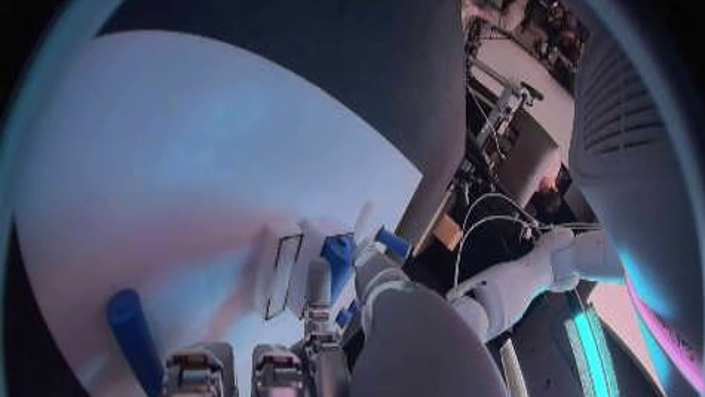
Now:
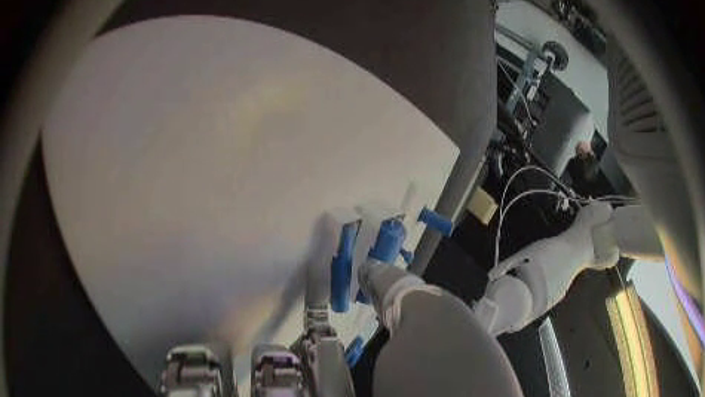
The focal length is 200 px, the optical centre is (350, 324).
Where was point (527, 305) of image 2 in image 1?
[484, 326]
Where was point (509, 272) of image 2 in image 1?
[467, 294]
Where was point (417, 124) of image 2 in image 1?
[373, 143]
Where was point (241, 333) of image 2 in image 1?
[178, 342]
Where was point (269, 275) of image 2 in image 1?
[206, 285]
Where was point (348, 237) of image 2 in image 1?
[284, 249]
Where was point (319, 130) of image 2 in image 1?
[259, 141]
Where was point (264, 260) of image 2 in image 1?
[200, 269]
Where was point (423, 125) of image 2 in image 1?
[380, 145]
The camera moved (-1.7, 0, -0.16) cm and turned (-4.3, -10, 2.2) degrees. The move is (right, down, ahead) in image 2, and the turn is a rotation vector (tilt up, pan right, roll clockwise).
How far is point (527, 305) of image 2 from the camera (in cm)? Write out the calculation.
Same point in image 1: (484, 326)
Lens distortion: too large to triangulate
Depth ≈ 27.6 cm
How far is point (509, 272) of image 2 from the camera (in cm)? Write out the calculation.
Same point in image 1: (467, 294)
Lens distortion: too large to triangulate
Depth ≈ 31.3 cm
